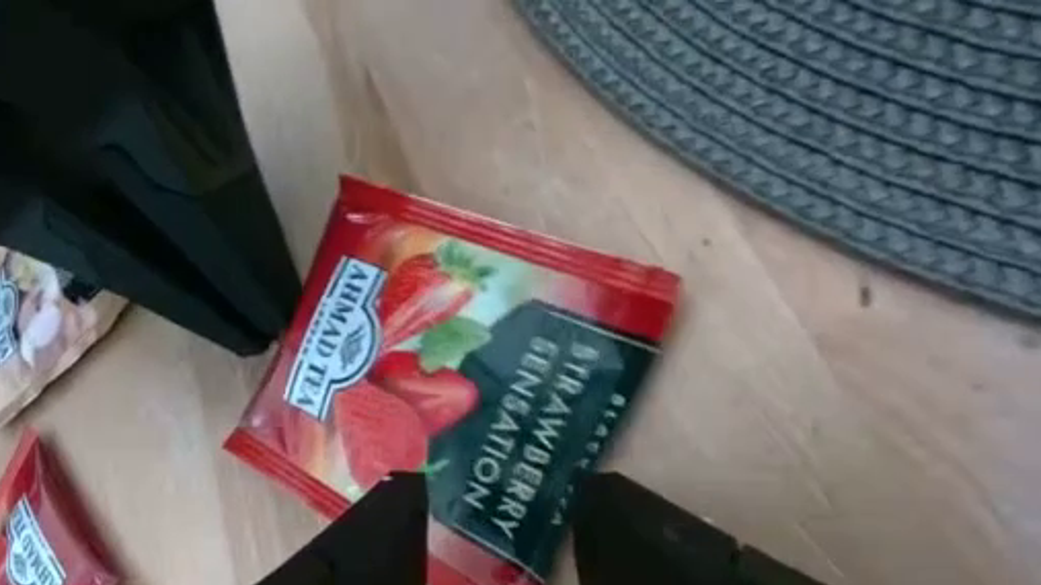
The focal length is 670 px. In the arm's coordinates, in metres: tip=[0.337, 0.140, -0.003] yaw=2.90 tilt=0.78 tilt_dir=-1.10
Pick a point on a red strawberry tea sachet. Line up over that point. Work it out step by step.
Red strawberry tea sachet: pixel (454, 391)
Going straight down, the gripper lands at: (513, 486)
Offset right in the picture ≈ -0.012 m
Offset up in the picture ≈ 0.018 m
Picture right, in the arm's axes = (cos(yaw), sin(yaw)) = (cos(2.90), sin(2.90)) = (-0.971, 0.239)
Picture up, in the arm's axes = (-sin(yaw), cos(yaw)) = (-0.239, -0.971)
Move = offset right × picture right + offset up × picture up = -0.012 × (-0.971, 0.239) + 0.018 × (-0.239, -0.971) = (0.007, -0.020) m
New position = tip + move = (0.337, 0.140) + (0.007, -0.020) = (0.344, 0.120) m
Distance to move = √(0.007² + (-0.020)²) = 0.021 m
Lined up to begin with (within 0.02 m)? 0.021 ≥ 0.02, so no
